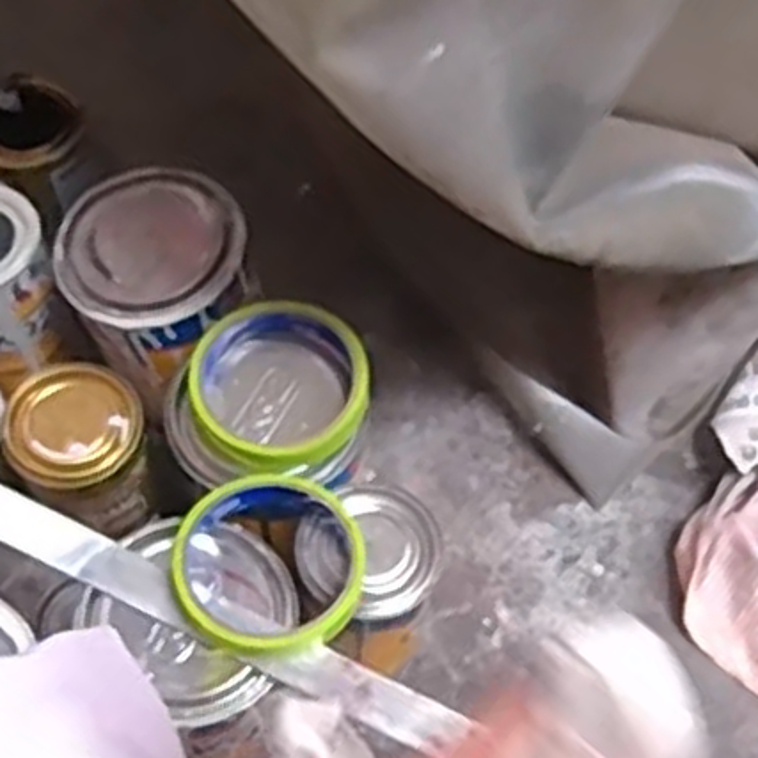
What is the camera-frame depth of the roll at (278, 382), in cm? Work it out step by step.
Edge pixels: (184, 388), (371, 388)
Actual span parallel to the image plane ≈ 9.7 cm
Apparent span = 371 − 184 = 187 px
Focal length ≈ 1160 px
Depth = focal length × actual span ÷ apparent span = 1160 × 9.7 ÷ 187 = 60.2 cm
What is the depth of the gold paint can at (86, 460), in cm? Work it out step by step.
Edge pixels: (92, 363), (92, 529)
Actual span parallel to the image plane ≈ 9.0 cm
Apparent span = 529 − 363 = 166 px
Depth = focal length × actual span ÷ apparent span = 1160 × 9.0 ÷ 166 = 62.9 cm
